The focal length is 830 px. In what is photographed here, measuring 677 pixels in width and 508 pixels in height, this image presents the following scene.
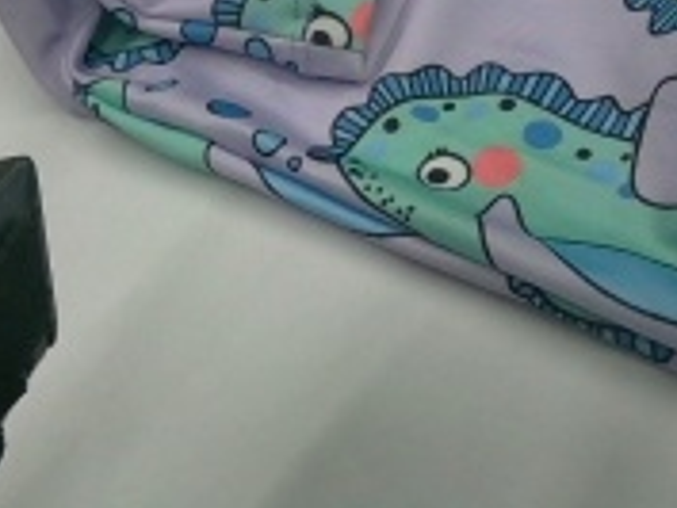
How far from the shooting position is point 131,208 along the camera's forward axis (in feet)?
0.52

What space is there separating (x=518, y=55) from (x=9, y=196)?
0.10 meters

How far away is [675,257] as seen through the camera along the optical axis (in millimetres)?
125

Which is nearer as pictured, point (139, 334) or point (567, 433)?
point (567, 433)

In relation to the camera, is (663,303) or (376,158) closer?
(663,303)

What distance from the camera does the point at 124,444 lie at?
0.433 ft

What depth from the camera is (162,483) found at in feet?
0.42

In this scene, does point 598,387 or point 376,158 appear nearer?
point 598,387

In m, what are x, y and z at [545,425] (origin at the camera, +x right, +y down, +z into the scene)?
(0.030, 0.025, 0.120)

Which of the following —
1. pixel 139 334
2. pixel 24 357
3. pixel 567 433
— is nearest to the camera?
pixel 24 357

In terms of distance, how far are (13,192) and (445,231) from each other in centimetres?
6.7

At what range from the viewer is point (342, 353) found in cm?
13.3

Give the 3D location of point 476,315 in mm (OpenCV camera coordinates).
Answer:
(22, 10, 131)

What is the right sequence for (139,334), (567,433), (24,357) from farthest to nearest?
1. (139,334)
2. (567,433)
3. (24,357)

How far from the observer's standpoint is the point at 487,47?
156 millimetres

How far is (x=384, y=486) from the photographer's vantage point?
12.0 centimetres

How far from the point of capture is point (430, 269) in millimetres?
136

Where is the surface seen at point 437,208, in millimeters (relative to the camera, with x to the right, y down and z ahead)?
(16, -7, 134)

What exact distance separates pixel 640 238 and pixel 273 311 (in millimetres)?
60

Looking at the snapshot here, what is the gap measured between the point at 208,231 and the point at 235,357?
2.7cm

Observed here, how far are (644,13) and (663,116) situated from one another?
0.079ft

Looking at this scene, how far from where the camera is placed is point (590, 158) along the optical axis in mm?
140

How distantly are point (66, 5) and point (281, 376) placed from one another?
0.09 metres
